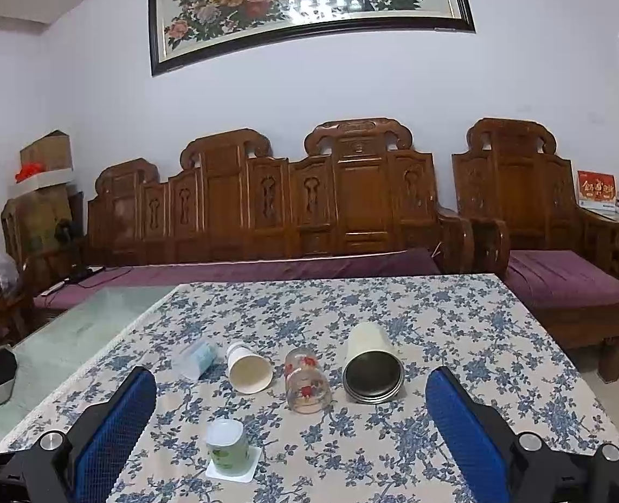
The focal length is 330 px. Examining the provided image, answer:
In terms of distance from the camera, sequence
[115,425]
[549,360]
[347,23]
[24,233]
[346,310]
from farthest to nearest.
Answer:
[24,233] > [347,23] > [346,310] > [549,360] > [115,425]

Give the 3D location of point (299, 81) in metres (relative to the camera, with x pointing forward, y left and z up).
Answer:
(1.557, 0.041, 0.877)

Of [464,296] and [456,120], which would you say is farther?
[456,120]

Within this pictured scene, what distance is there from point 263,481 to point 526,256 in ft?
4.611

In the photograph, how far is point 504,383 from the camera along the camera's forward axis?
1.444 ft

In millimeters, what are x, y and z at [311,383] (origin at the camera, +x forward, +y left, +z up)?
(455, -5, -189)

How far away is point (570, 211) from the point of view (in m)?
1.322

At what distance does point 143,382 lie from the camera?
0.320ft

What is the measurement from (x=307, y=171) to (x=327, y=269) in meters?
0.526

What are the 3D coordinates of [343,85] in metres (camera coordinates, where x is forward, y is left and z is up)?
(1.525, -0.180, 0.832)

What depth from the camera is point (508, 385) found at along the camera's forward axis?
1.426ft

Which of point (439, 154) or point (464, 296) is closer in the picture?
point (464, 296)

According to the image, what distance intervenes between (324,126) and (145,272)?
120.7cm

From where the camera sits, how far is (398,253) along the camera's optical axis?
147.8cm

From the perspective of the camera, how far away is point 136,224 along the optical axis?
1.832 m

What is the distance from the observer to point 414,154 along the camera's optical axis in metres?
1.508

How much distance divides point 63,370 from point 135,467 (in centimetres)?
39.3

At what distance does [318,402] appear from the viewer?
0.464 meters

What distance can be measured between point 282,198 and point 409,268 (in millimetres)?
709

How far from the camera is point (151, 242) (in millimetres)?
1798

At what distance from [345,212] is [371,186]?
0.178m

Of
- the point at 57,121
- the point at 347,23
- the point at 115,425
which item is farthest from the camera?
the point at 57,121

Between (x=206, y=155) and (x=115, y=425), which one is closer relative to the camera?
(x=115, y=425)
